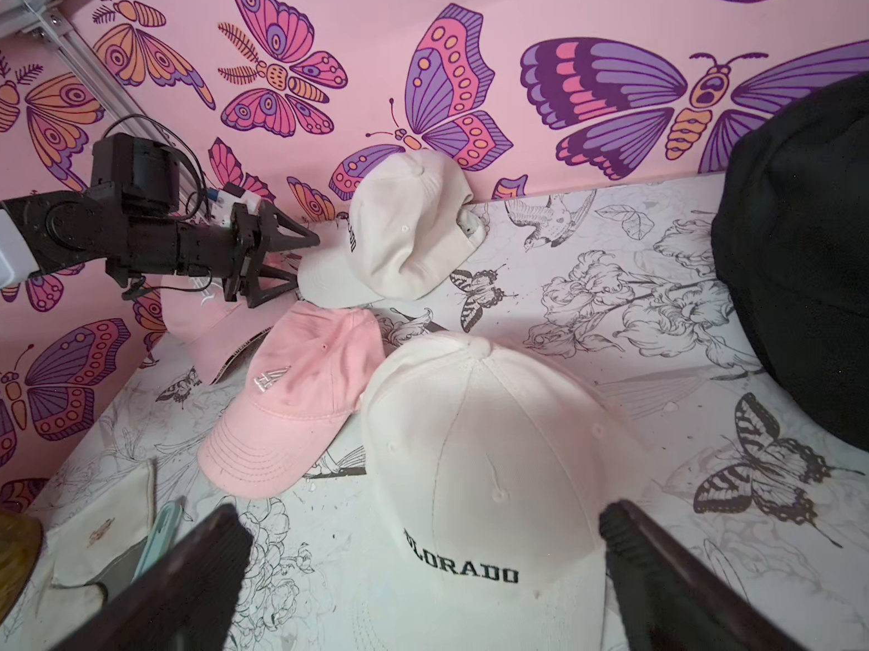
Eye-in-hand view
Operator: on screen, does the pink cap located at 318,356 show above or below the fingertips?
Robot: above
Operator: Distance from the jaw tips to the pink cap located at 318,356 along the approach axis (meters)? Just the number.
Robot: 0.27
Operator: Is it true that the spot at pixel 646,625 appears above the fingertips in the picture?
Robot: no
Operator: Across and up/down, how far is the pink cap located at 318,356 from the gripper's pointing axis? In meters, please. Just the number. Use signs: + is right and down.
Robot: -0.11, 0.13
